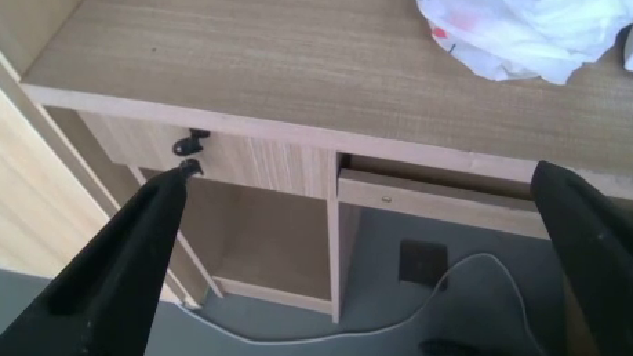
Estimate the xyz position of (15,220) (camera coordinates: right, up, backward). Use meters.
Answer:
(-0.475, -0.067, -0.697)

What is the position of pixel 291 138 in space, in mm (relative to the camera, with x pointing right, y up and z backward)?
(-23, 35, -409)

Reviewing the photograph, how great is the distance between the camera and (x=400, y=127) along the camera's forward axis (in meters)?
0.389

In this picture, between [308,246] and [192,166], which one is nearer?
[192,166]

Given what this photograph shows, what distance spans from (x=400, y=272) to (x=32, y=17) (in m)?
0.836

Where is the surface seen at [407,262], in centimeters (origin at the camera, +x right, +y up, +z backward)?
(20.8, -19.8, -103.7)

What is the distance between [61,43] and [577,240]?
0.506 metres

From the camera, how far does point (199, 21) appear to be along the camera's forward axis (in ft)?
1.570

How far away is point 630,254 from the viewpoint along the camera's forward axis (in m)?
0.093

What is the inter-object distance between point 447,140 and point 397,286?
687 mm

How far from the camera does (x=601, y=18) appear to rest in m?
0.300

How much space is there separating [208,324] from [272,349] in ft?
0.497

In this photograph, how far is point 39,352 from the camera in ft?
0.233

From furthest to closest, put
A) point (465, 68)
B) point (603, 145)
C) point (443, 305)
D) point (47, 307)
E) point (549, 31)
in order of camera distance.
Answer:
point (443, 305)
point (465, 68)
point (603, 145)
point (549, 31)
point (47, 307)

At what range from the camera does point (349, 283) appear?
101.2 cm

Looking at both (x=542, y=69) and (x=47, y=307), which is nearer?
(x=47, y=307)

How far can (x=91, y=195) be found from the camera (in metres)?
0.578

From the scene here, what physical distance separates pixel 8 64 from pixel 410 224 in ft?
2.903

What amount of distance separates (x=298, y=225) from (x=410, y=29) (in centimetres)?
59.2

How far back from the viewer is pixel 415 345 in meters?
0.929

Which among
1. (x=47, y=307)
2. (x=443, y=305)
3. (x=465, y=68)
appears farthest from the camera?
(x=443, y=305)

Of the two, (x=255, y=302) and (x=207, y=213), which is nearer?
(x=207, y=213)

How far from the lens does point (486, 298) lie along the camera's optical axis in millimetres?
983
